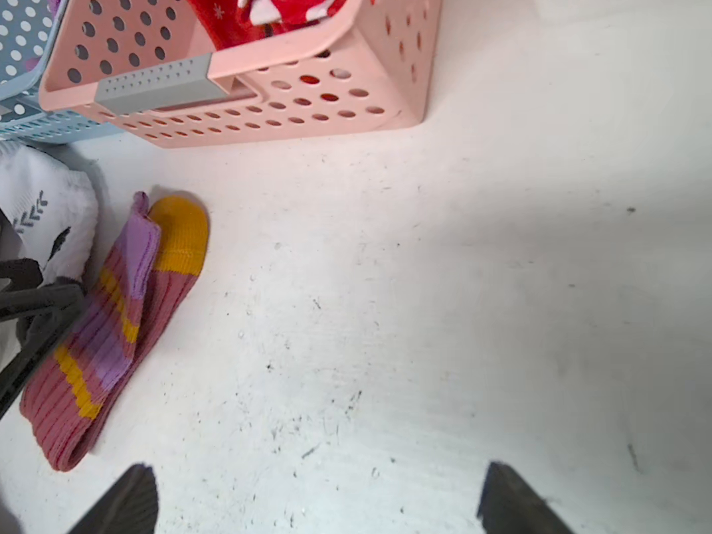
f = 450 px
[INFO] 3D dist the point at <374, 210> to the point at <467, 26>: 9.3 centimeters
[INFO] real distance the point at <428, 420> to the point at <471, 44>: 15.8 centimeters
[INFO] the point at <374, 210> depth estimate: 21.5 centimeters
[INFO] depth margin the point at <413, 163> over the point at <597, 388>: 4.9 centimeters
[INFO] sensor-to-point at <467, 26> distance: 21.2 centimeters
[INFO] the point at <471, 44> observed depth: 20.9 centimeters
